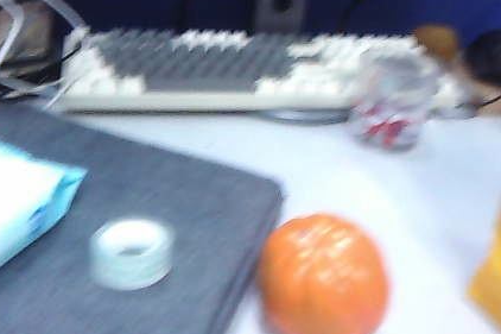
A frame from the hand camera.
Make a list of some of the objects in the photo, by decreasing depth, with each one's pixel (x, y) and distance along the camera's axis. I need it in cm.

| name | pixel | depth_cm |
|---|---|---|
| white cable | [77, 36] | 60.5 |
| white gray keyboard | [115, 69] | 56.0 |
| clear glass jar | [392, 106] | 53.0 |
| tape roll | [125, 253] | 33.1 |

